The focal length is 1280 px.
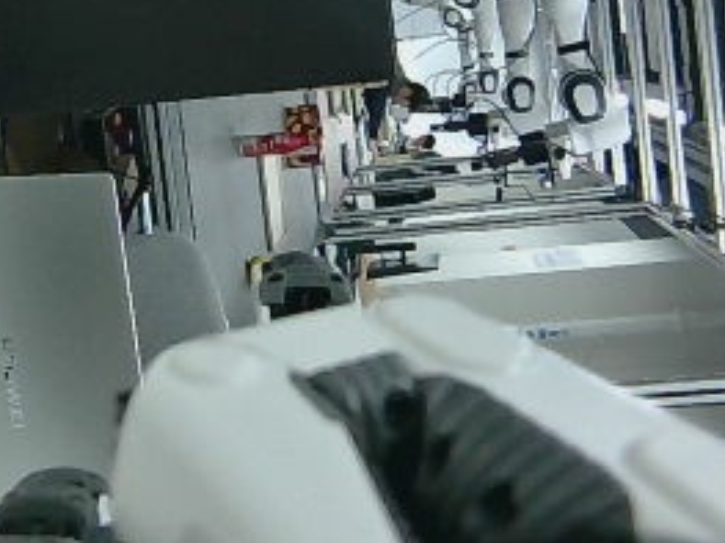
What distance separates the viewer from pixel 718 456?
99mm

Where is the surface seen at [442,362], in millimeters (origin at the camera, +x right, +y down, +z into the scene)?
(7, 8, 110)

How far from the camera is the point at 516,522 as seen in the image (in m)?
0.09

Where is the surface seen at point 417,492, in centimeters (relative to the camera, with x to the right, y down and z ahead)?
(0.4, 1.7, 10.1)

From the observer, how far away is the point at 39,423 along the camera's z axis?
37.43 inches

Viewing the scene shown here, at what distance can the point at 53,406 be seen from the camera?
949mm

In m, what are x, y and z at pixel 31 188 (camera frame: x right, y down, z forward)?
(-0.243, -0.060, 0.921)

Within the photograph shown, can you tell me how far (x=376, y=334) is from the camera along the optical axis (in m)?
0.12

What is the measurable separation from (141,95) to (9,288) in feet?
0.71

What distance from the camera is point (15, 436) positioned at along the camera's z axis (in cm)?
95.1

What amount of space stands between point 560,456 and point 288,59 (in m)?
0.70

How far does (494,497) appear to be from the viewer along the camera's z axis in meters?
0.10

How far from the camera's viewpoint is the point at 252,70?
78.4cm

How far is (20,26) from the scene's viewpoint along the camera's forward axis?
79.4 cm
